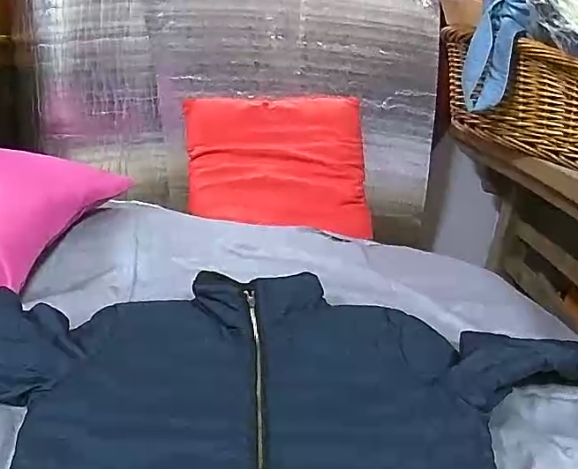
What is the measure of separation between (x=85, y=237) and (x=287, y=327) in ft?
1.374

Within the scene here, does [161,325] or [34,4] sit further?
[34,4]

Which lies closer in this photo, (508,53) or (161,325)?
(161,325)

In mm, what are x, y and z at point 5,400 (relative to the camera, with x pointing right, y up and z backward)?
(-308, -176, -514)

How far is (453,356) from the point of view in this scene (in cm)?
65.5

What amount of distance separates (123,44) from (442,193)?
0.882 m

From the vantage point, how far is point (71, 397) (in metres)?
0.513

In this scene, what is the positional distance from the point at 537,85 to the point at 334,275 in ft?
1.795

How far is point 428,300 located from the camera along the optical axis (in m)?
0.853

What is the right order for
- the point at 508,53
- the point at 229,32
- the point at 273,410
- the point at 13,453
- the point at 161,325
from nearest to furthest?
the point at 13,453
the point at 273,410
the point at 161,325
the point at 508,53
the point at 229,32

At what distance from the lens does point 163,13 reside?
1.215m

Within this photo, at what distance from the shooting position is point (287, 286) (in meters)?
0.735

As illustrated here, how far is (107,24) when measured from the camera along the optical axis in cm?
120.3

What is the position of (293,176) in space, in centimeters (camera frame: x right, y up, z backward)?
(1.4, 12.8, -120.6)

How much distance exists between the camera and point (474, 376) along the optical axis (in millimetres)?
575

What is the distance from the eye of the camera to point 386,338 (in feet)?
2.230

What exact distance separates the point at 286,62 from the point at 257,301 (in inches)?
30.99

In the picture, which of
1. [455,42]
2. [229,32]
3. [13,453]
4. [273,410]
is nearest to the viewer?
[13,453]

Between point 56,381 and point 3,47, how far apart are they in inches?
39.46

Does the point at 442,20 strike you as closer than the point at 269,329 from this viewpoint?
No

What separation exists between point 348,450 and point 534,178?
73.6 centimetres

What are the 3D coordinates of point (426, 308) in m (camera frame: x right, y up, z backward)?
(0.219, -0.104, -0.836)

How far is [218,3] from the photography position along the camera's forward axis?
1221 millimetres
